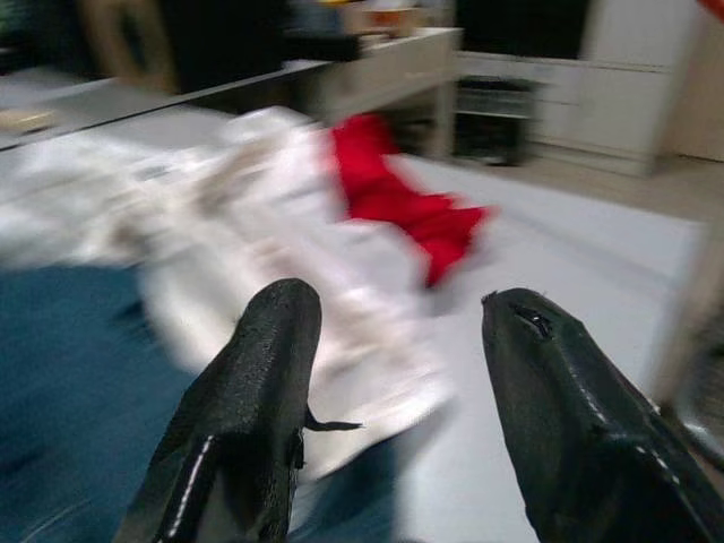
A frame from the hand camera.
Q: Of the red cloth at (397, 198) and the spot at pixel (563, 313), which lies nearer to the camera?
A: spot at pixel (563, 313)
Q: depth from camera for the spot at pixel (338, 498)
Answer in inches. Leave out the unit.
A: 7.2
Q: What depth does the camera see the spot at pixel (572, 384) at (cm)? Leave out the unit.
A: 6.5
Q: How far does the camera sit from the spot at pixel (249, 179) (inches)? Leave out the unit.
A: 10.7
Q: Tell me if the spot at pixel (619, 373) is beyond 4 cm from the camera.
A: Yes.
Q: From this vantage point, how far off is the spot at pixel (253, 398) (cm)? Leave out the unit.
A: 6.3
